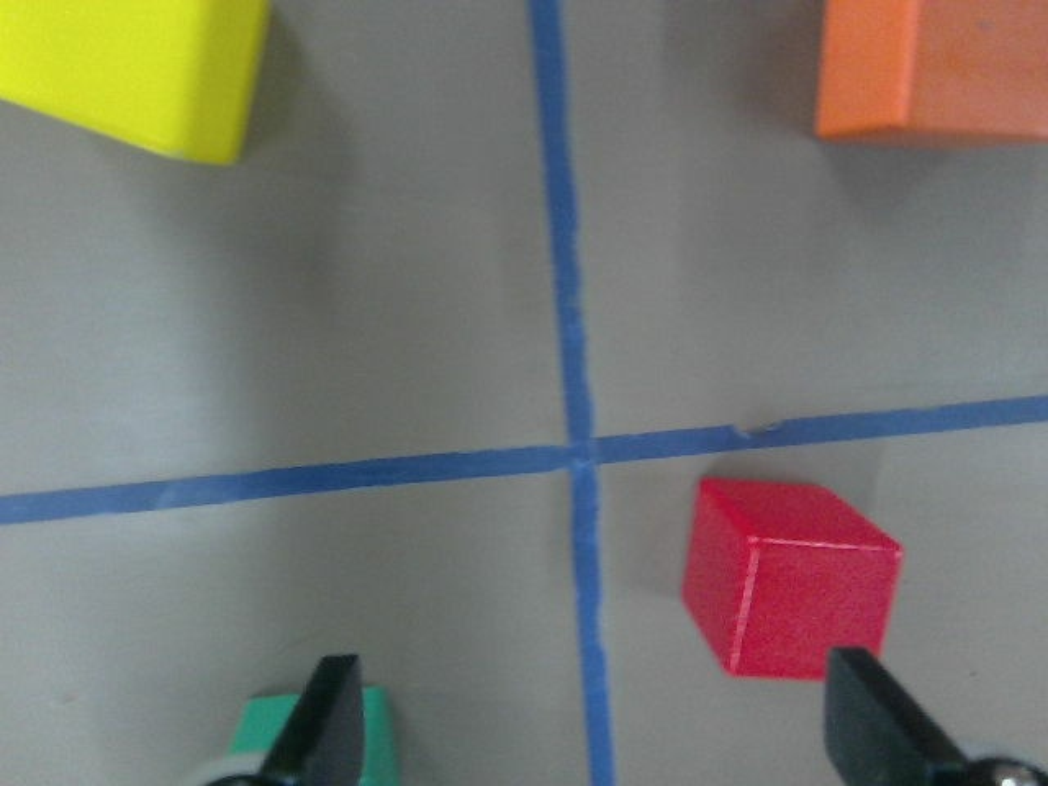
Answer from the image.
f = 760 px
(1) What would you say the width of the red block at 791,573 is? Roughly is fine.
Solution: Around 7 centimeters.
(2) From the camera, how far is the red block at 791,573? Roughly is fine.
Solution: Around 25 centimeters.
